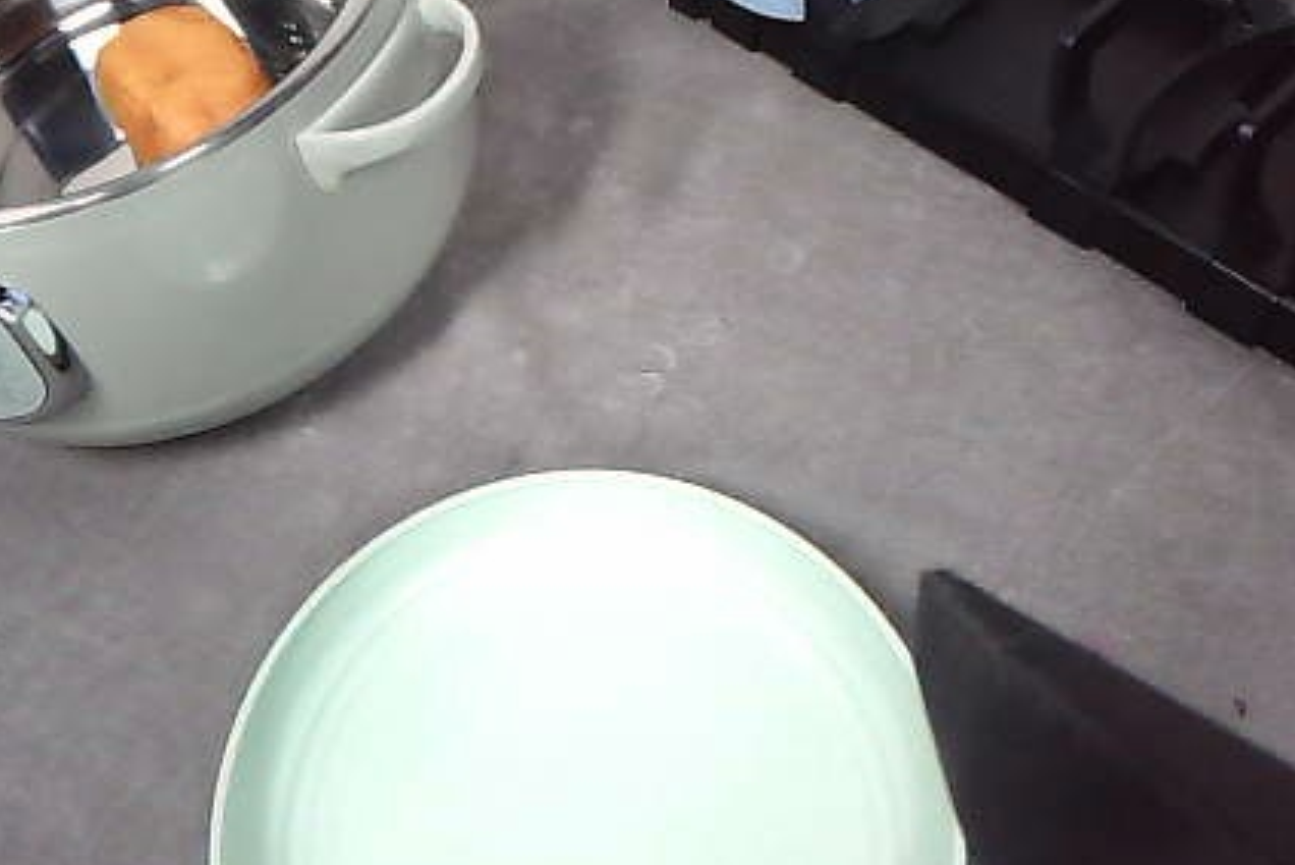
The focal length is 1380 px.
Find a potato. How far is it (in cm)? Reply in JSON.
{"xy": [181, 80], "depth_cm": 47.3}
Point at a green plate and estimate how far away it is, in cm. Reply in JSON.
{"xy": [590, 768], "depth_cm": 38.9}
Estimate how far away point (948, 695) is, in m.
0.116
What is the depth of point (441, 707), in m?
0.407
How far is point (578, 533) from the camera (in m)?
0.428
